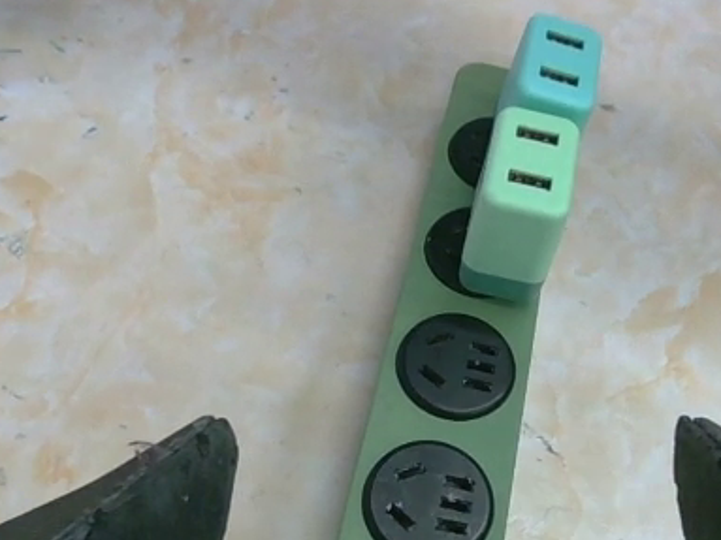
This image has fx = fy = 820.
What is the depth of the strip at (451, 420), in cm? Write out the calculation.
Physical size ≈ 4.5 cm
Endpoints: (369, 404), (518, 434)
Size in pixels = √((518 - 369)² + (434 - 404)²) = 152 px
Distance from the camera = focal length × physical size / size in pixels = 820 × 4.5 / 152 = 24.3 cm
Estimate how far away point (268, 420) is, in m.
0.265
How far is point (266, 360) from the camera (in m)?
0.276
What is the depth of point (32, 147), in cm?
30.8
